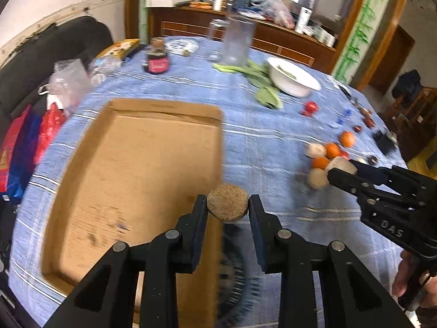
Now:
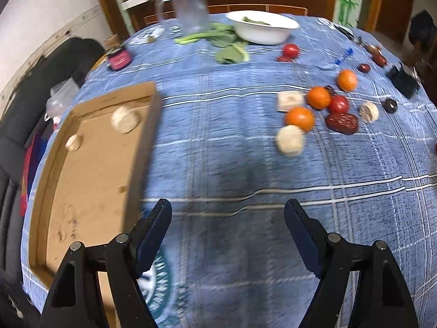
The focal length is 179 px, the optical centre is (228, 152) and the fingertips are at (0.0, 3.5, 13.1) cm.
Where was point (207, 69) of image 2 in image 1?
[252, 107]
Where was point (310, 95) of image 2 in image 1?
[328, 149]
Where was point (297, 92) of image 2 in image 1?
[321, 145]
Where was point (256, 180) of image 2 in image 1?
[298, 202]
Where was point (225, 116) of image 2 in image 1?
[273, 153]
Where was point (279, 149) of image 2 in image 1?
[309, 183]
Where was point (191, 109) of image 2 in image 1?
[244, 140]
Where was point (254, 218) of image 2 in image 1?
[302, 227]
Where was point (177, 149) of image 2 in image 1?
[238, 172]
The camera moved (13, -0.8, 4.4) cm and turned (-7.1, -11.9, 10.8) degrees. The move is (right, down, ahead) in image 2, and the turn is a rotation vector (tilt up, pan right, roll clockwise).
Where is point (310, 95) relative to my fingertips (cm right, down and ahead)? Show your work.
Match in image 1: (328, 149)
Lens distortion: too large to triangulate
Depth by eye ≈ 20.5 cm
Right of the camera ≈ 10.6 cm
Down from the camera ≈ -7.4 cm
From the fingertips = (right, down, depth) − fingertips = (10.6, -7.4, 20.5) − (0.0, 3.5, 13.1) = (10.6, -10.9, 7.4) cm
Between the fingers? no
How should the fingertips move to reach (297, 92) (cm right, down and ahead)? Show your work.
Match in image 1: (321, 145)
Lens distortion: too large to triangulate
Depth by eye ≈ 20.1 cm
Right of the camera ≈ 8.5 cm
Down from the camera ≈ -7.5 cm
From the fingertips = (right, down, depth) − fingertips = (8.5, -7.5, 20.1) − (0.0, 3.5, 13.1) = (8.5, -11.0, 7.0) cm
Between the fingers? no
